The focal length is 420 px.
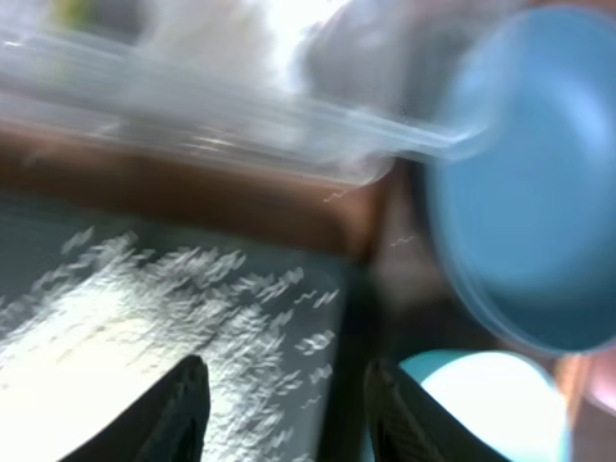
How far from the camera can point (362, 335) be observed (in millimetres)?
241

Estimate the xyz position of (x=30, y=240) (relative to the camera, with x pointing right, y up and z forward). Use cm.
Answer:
(-13.0, -0.4, 18.7)

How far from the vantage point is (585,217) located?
307 millimetres

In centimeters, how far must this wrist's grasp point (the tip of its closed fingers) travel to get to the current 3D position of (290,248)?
14.2

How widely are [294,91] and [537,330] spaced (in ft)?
0.65

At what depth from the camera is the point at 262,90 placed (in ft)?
0.73

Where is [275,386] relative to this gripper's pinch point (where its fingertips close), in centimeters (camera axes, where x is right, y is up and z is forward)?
(-1.2, -5.3, 13.6)

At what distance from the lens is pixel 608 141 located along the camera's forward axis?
302 millimetres

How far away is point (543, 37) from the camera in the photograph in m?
0.27

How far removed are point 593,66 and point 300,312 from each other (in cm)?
25.1

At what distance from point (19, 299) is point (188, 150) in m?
0.11

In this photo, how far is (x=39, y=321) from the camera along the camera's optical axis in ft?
0.61

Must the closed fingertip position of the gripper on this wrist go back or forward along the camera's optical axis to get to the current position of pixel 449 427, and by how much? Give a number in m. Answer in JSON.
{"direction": "back", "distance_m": 0.032}

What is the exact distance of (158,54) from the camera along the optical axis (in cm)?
20.3

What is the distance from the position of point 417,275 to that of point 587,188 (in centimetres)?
15.1

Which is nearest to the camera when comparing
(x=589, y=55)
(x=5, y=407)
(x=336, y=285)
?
(x=5, y=407)

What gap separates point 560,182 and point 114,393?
31.5 cm

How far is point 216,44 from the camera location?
21.4cm

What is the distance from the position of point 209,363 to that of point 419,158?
0.569 feet

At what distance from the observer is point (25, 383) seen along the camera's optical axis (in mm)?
185

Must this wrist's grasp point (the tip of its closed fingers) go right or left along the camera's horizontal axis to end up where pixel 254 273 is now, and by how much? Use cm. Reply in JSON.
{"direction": "left", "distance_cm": 2.3}

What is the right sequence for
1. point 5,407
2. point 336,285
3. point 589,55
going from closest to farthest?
point 5,407
point 336,285
point 589,55

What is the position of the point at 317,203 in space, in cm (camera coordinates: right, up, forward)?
(0.5, 1.6, 24.2)

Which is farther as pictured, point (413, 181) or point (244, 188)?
point (413, 181)

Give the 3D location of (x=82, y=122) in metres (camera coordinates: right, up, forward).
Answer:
(-0.108, 0.052, 0.194)

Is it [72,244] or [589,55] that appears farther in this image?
[589,55]
